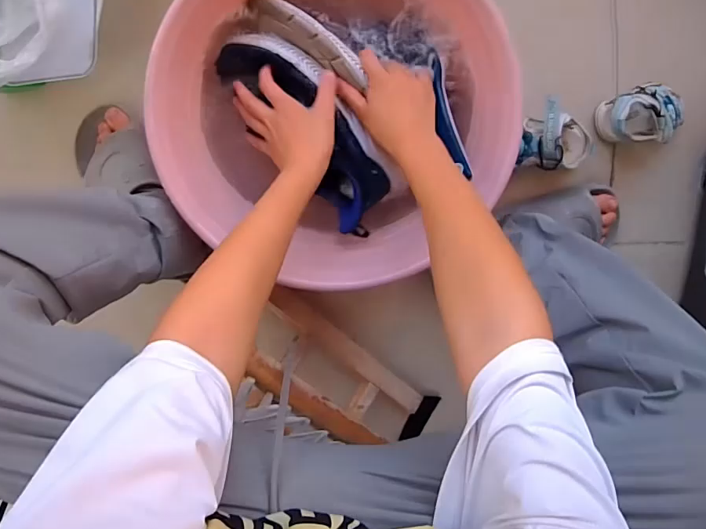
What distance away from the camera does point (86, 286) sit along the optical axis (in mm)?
373

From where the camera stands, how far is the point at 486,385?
267 mm

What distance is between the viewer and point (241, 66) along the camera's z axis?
491 millimetres

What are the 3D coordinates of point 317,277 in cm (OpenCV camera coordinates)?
(-3.8, 1.4, 51.2)

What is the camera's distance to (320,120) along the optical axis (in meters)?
0.46

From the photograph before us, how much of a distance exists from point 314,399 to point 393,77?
0.34m

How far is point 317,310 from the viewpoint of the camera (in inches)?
24.42

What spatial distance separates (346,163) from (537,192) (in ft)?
0.84

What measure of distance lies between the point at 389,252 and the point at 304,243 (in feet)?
0.31

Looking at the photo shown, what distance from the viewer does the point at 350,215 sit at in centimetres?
52.5

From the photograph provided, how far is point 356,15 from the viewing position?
1.624ft

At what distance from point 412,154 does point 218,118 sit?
24.4 centimetres

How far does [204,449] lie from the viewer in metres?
0.23

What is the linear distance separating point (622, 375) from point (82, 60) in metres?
0.60

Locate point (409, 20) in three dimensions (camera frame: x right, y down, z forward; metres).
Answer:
(0.067, -0.267, 0.483)

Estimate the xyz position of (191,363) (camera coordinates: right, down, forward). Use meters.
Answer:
(-0.094, 0.061, 0.272)

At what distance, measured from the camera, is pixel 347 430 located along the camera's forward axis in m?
0.48
